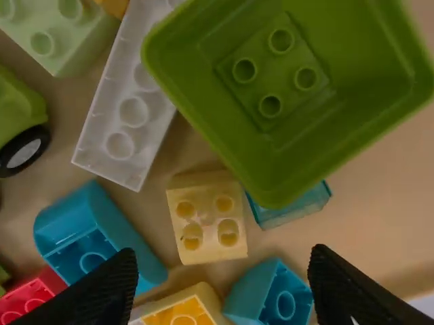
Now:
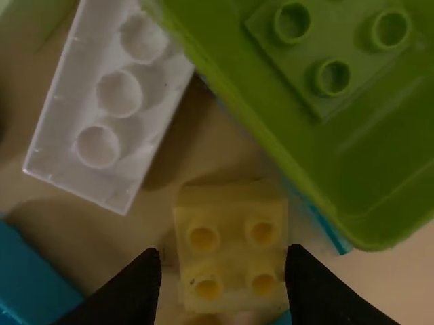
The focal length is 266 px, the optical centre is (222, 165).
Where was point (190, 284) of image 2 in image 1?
[181, 239]
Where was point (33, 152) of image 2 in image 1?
[78, 150]
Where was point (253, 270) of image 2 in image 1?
[221, 228]
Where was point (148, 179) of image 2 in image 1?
[153, 167]
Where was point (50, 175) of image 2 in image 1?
[89, 165]
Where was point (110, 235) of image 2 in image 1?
[126, 206]
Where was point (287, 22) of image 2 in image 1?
[241, 70]
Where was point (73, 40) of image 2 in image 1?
[105, 80]
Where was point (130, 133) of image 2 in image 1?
[141, 137]
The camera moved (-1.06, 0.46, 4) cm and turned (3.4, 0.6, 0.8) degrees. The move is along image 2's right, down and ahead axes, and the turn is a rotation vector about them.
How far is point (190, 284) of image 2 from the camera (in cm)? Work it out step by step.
Same point in image 1: (181, 239)
Lens distortion: small
Without the rotation = (181, 239) rotated by (-3.4, -0.6, -0.8) degrees = (179, 257)
Disparity in y = 257 - 284 = -27 px
Pixels from centre = 257 - 165 = 92 px
Depth = (focal length · move down - pixels from centre · move ahead) / disparity = (266 · 0.46 - 92 · 4) / (-27) = (122.36 - 368) / (-27) = -245.64 / (-27) = 9.1 cm
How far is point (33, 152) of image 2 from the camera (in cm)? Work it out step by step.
Same point in image 1: (78, 150)
Lens distortion: small
Without the rotation = (78, 150) rotated by (-3.4, -0.6, -0.8) degrees = (74, 168)
Disparity in x = 74 - 33 = 41 px
Pixels from centre = 74 - 222 = -148 px
Depth = (focal length · move right - pixels from centre · move ahead) / disparity = (266 · (-1.06) - (-148) · 4) / 41 = (-281.96 - (-592)) / 41 = 310.04 / 41 = 7.6 cm
